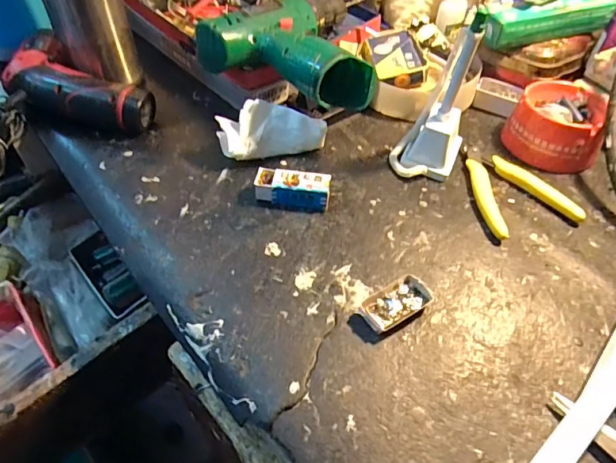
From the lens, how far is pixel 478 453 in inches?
10.41

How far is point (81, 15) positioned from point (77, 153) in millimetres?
128

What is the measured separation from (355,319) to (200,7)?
0.413 meters

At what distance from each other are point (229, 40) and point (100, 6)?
0.460 feet

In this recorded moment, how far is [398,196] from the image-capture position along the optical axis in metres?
0.395

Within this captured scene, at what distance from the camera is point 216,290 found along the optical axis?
1.083 feet

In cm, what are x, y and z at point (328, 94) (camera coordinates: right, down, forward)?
(1.6, -11.1, 37.4)

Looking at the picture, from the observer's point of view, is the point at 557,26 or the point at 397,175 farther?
the point at 557,26

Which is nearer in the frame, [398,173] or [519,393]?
[519,393]

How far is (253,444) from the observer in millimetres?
328

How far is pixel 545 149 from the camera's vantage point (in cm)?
42.1

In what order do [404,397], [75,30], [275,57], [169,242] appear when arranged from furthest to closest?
[75,30]
[275,57]
[169,242]
[404,397]

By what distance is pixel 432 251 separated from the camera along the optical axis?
1.170 feet

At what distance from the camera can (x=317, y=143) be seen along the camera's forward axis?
41.8cm

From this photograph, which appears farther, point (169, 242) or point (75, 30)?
point (75, 30)

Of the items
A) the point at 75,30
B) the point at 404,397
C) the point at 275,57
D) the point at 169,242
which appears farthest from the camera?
the point at 75,30

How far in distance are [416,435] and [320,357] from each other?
7.2 centimetres

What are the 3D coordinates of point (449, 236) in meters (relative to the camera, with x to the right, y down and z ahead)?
(0.113, 0.004, 0.367)

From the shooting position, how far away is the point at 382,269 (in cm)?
34.2

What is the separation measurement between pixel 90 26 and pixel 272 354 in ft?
1.175

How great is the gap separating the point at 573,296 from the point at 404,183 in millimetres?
157

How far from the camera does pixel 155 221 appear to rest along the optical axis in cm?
37.0

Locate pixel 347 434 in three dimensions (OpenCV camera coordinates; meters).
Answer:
(0.023, 0.117, 0.266)
